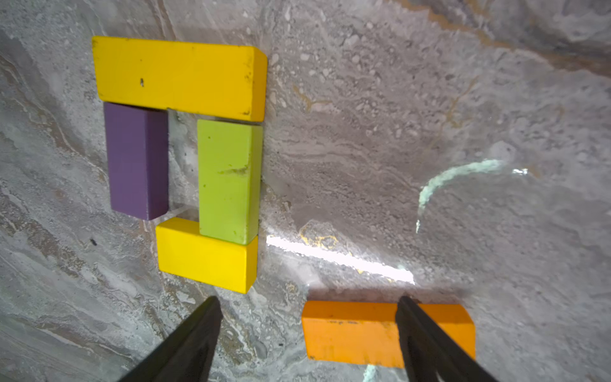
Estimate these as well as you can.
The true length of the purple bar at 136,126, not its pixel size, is 0.06 m.
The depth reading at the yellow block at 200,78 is 0.10 m.
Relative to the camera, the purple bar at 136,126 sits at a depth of 0.11 m.
